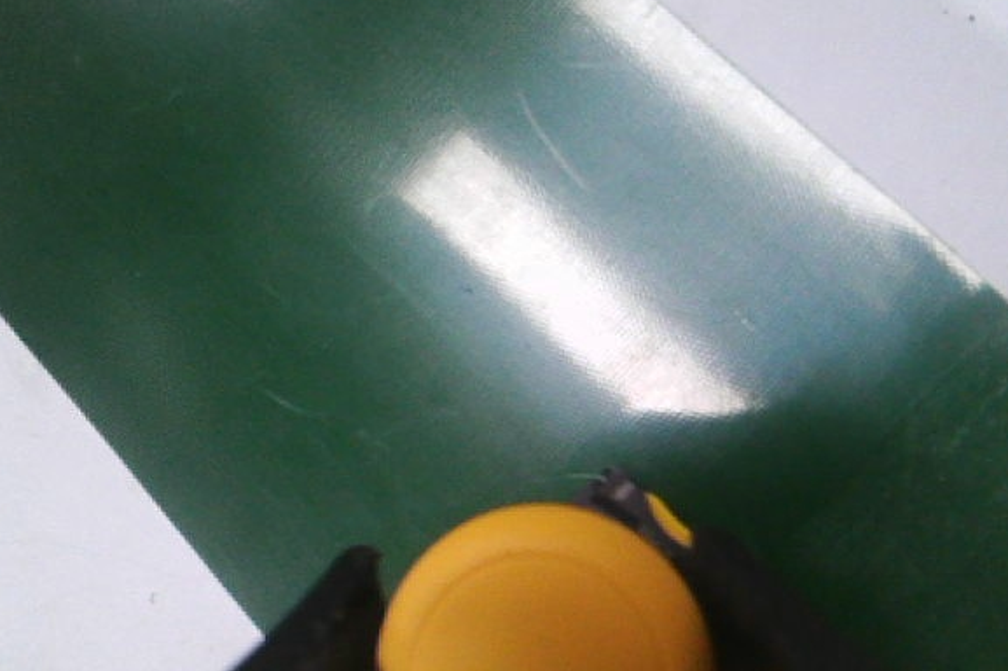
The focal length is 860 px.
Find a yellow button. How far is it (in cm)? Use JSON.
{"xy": [544, 656], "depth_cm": 9.3}
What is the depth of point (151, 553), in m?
0.266
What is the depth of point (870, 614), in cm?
15.8
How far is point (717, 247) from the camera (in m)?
0.169
